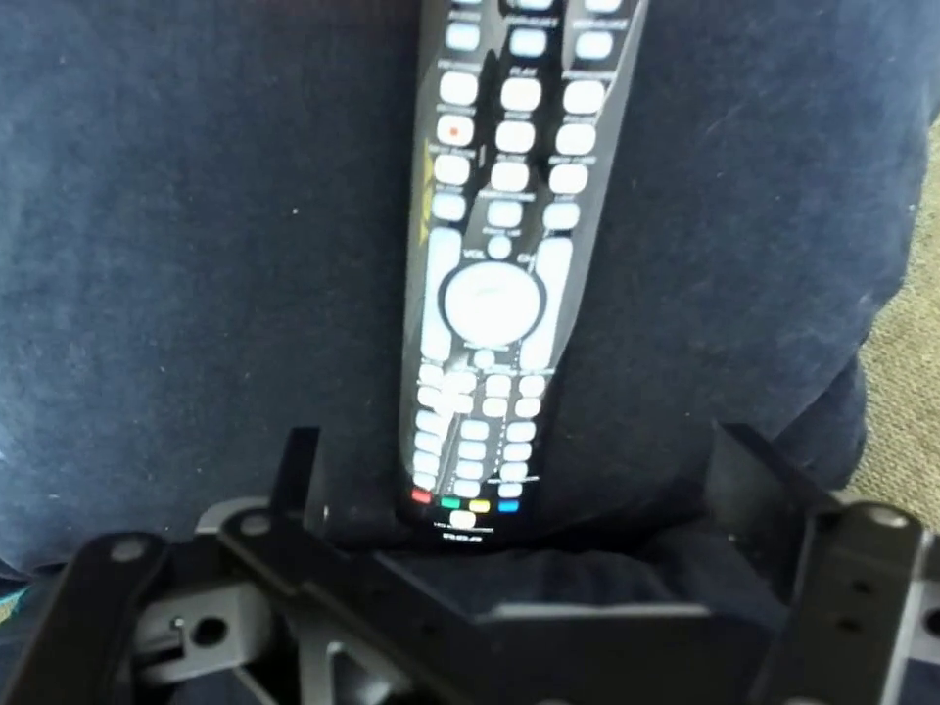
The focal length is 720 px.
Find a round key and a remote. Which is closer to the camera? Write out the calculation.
Round key: pixel (492, 305), depth ≈ 19.5 cm
Remote: pixel (526, 60), depth ≈ 15.8 cm
Compare the depths: 15.8 < 19.5
Closer: remote
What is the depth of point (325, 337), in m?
0.219
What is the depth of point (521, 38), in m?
0.155
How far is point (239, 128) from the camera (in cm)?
18.7
